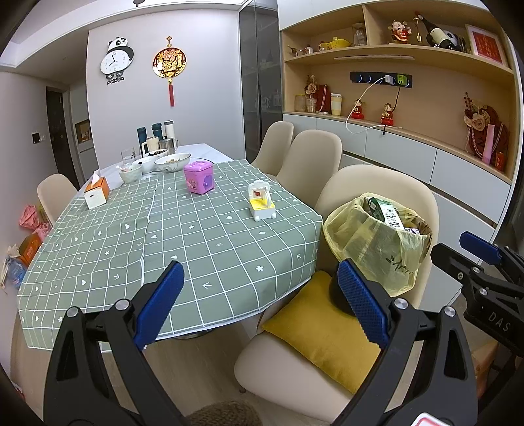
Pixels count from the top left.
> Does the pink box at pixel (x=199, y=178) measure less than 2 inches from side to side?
no
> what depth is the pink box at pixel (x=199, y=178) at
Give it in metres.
I'd estimate 0.600 metres.
